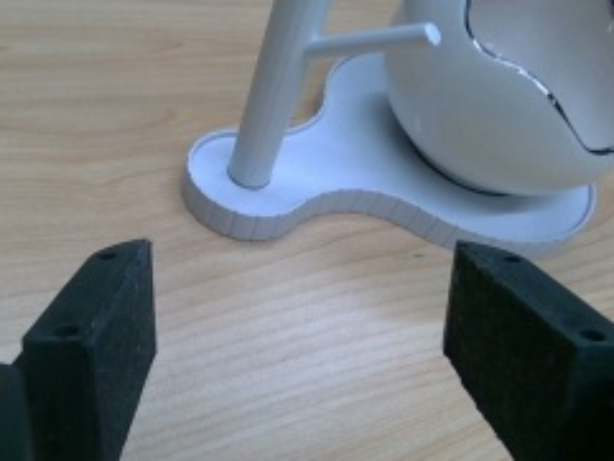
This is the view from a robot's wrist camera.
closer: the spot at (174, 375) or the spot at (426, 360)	the spot at (174, 375)
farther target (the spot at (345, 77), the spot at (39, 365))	the spot at (345, 77)
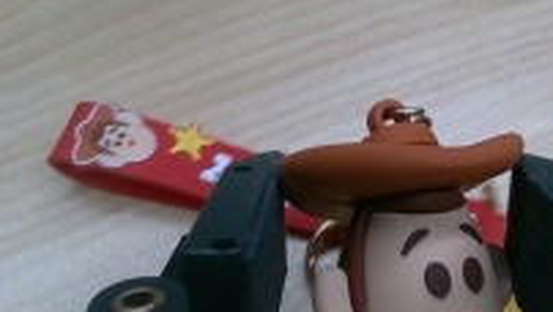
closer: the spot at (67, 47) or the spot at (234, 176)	the spot at (234, 176)
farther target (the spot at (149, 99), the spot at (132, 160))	the spot at (149, 99)
